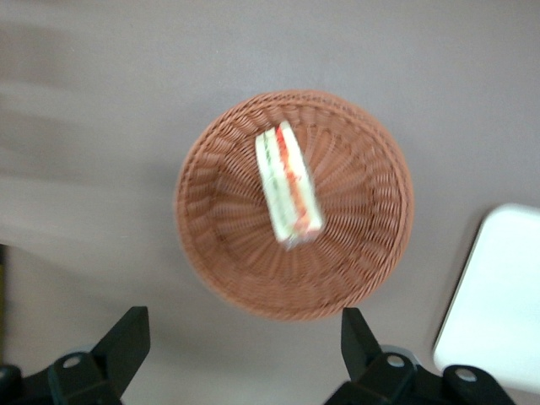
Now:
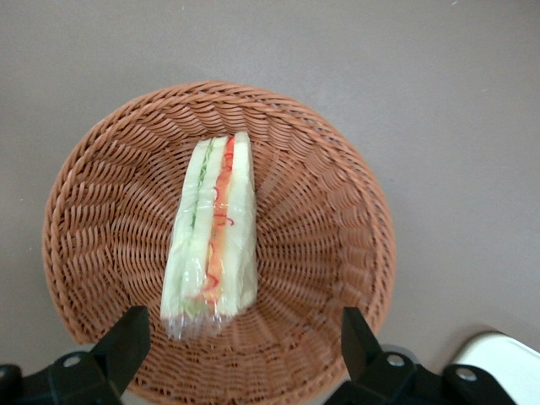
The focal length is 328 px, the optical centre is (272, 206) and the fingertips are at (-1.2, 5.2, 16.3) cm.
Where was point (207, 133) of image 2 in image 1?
[258, 130]
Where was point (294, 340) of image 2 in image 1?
[357, 254]
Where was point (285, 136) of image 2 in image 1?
[312, 116]
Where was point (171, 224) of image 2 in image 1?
[252, 197]
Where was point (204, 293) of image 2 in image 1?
[299, 220]
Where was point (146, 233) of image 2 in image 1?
[235, 210]
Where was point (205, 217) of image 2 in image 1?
[282, 180]
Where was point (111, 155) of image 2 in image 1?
[204, 163]
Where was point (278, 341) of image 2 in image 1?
[346, 258]
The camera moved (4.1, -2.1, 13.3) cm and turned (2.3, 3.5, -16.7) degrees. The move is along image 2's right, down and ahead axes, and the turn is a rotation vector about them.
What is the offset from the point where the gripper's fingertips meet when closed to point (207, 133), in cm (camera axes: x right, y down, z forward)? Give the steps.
In image 1: (258, 130)
Lens distortion: small
With the camera's turn undone = (258, 130) rotated by (-2.3, -3.5, 16.7) degrees = (259, 140)
Disparity in x = 259 - 207 = 52 px
Pixels from centre = 259 - 272 = -13 px
Depth = (focal length * move right - pixels from centre * move ahead) / disparity = (328 * 4.1 - (-13) * 13.3) / 52 = (1344.8 - (-172.9)) / 52 = 1517.7 / 52 = 29.2 cm
Right of the camera = (x - centre x) * depth / focal length = (207 - 272) * 29.2 / 328 = -5.8 cm
Down from the camera = (y - centre y) * depth / focal length = (133 - 206) * 29.2 / 328 = -6.5 cm
From the fingertips = (right, down, depth) - fingertips = (-5.8, -6.5, 29.2) - (-1.2, 5.2, 16.3) = (-4.6, -11.7, 12.9) cm
Between the fingers? no
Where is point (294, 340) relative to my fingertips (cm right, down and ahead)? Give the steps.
In image 1: (357, 254)
Lens distortion: small
With the camera's turn undone = (357, 254) rotated by (-2.3, -3.5, 16.7) degrees = (318, 286)
Disparity in y = 286 - 340 = -54 px
Pixels from centre = 286 - 206 = 80 px
Depth = (focal length * move down - pixels from centre * move ahead) / disparity = (328 * (-2.1) - 80 * 13.3) / (-54) = (-688.8 - 1064) / (-54) = -1752.8 / (-54) = 32.5 cm
Right of the camera = (x - centre x) * depth / focal length = (294 - 272) * 32.5 / 328 = 2.2 cm
Down from the camera = (y - centre y) * depth / focal length = (340 - 206) * 32.5 / 328 = 13.3 cm
From the fingertips = (right, down, depth) - fingertips = (2.2, 13.3, 32.5) - (-1.2, 5.2, 16.3) = (3.4, 8.1, 16.2) cm
Between the fingers? no
